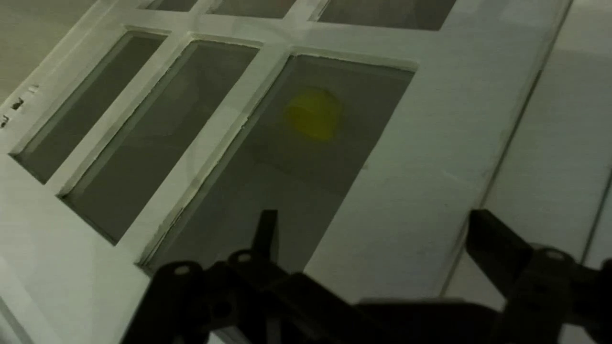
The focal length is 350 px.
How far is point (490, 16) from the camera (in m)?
0.21
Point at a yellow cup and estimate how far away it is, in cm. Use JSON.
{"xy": [313, 110], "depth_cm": 24.1}
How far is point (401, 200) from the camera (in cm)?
17.3
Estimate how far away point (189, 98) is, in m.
0.30
